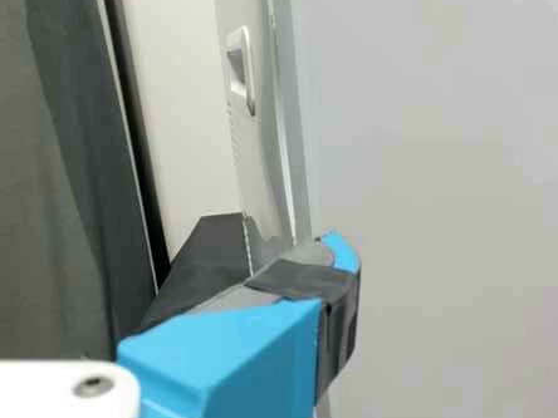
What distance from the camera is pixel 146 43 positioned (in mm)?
754

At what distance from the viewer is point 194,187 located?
0.81 meters

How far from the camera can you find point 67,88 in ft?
2.11

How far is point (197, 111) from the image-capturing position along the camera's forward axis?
77.9 centimetres

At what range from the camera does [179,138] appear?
31.14 inches

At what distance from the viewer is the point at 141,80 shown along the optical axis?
30.23 inches

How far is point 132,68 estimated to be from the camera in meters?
0.76

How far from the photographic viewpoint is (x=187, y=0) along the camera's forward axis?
0.74m
